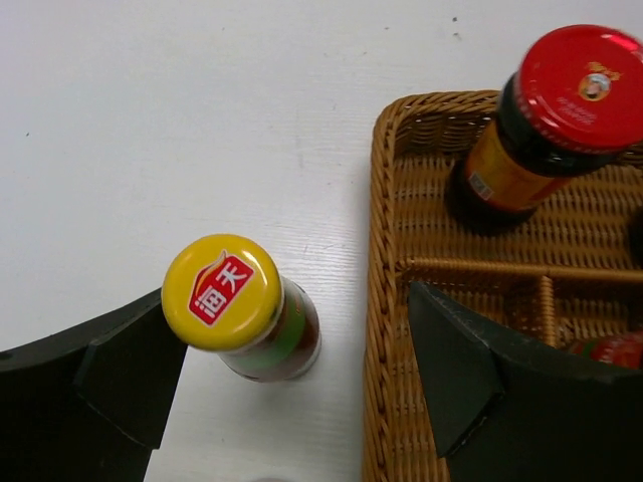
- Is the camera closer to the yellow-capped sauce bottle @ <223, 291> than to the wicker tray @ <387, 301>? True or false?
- true
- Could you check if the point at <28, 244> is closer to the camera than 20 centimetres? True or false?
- false
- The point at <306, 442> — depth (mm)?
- 266 millimetres
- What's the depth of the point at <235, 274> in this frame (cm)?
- 10.7 centimetres
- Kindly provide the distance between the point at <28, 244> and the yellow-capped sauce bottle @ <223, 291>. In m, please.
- 0.295 metres
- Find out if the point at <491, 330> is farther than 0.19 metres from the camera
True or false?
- false
